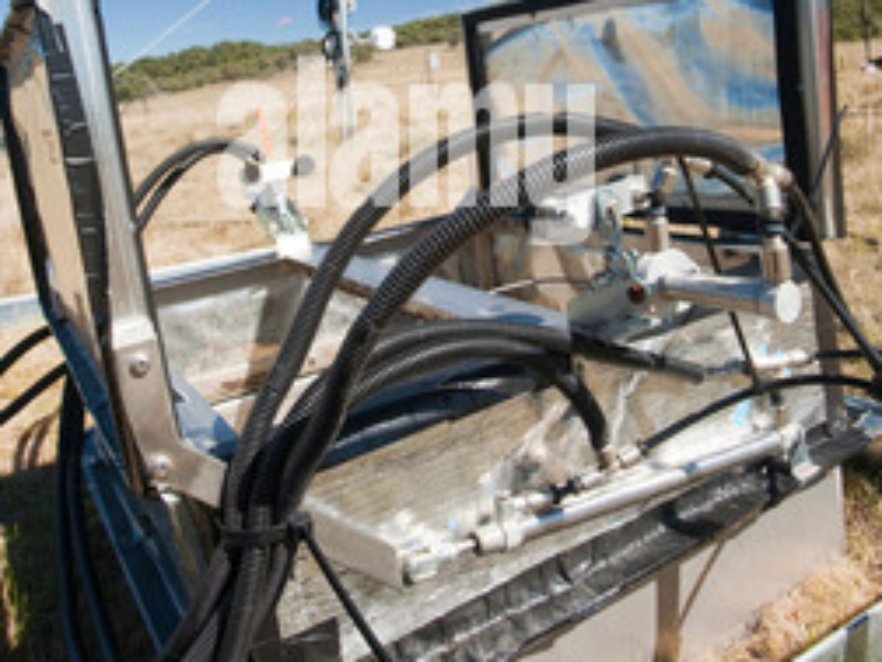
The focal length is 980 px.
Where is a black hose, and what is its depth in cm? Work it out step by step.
Location: (467, 232)
Endpoints: (281, 499), (705, 131)
Span in the image = √((705 − 281)² + (499 − 131)²) = 561 px
True span ≈ 70.6 cm
Depth = focal length × true span ÷ span in the image = 980 × 70.6 ÷ 561 = 123.3 cm
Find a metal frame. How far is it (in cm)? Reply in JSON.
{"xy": [92, 229], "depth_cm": 117.7}
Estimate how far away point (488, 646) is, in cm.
159.5
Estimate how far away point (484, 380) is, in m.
1.62
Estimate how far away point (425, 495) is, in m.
1.61
